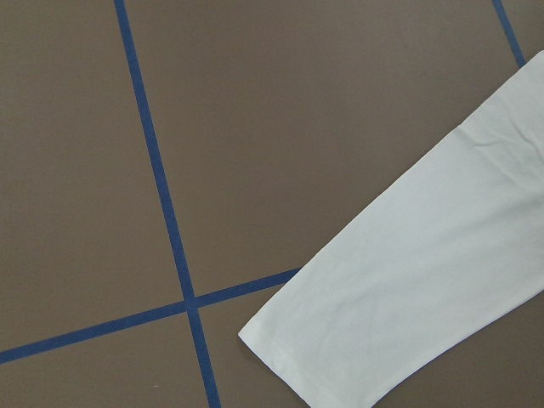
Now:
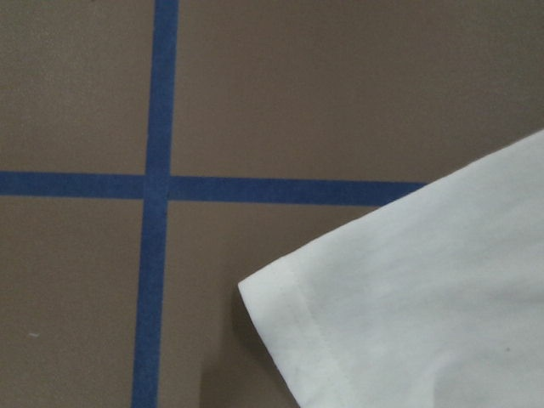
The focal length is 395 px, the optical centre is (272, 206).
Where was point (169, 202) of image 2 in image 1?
[198, 309]
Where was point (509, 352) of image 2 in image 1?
[352, 325]
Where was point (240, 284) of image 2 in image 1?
[238, 334]
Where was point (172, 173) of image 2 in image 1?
[195, 296]
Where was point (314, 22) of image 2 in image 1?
[236, 213]
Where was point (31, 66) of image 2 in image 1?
[118, 268]
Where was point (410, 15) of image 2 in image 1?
[275, 199]
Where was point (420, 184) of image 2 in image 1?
[299, 268]
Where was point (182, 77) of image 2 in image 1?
[187, 253]
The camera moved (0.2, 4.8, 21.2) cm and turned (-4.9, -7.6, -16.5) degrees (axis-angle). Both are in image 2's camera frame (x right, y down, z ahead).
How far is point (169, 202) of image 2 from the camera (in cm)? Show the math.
Match in image 1: (198, 309)
Lens distortion: small
Corrected for the turn = (198, 309) rotated by (4.9, 7.6, 16.5) degrees = (231, 256)
Disparity in x = 231 - 169 = 62 px
Pixels from centre = 231 - 272 = -41 px
Depth = (focal length · move right - pixels from centre · move ahead) / disparity = (395 · 0.2 - (-41) · 21.2) / 62 = (79 - (-869.2)) / 62 = 948.2 / 62 = 15.3 cm
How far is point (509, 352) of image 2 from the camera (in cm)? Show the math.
Match in image 1: (352, 325)
Lens distortion: small
Corrected for the turn = (352, 325) rotated by (4.9, 7.6, 16.5) degrees = (372, 318)
Disparity in x = 372 - 509 = -137 px
Pixels from centre = 372 - 272 = 100 px
Depth = (focal length · move right - pixels from centre · move ahead) / disparity = (395 · 0.2 - 100 · 21.2) / (-137) = (79 - 2120) / (-137) = -2041 / (-137) = 14.9 cm
